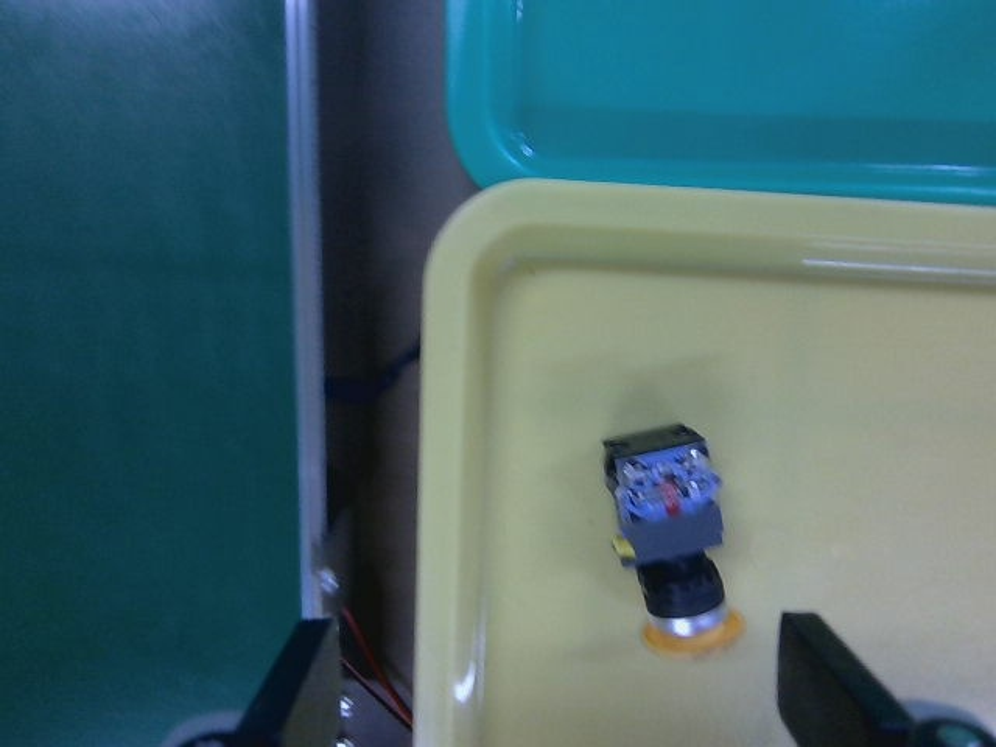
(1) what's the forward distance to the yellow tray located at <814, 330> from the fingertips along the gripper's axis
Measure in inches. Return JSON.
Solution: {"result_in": 4.6}
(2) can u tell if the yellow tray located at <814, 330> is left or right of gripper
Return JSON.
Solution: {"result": "right"}
